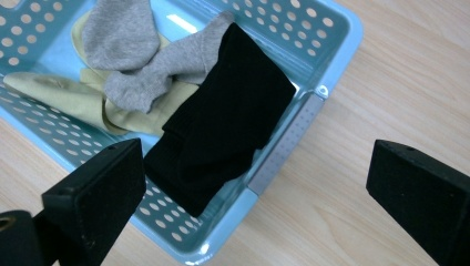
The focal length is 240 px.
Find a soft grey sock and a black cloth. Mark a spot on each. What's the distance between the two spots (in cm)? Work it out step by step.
Soft grey sock: pixel (121, 42), depth ≈ 24.4 cm
Black cloth: pixel (245, 104), depth ≈ 21.6 cm
Gap in the image plane ≈ 14.2 cm
Depth gap = 24.4 − 21.6 = 2.8 cm
Distance = √(gap in the image plane² + depth gap²) = √(14.2² + 2.8²) = 14.5 cm
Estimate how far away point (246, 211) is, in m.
0.160
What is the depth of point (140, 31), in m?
0.256
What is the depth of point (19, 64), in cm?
25.8
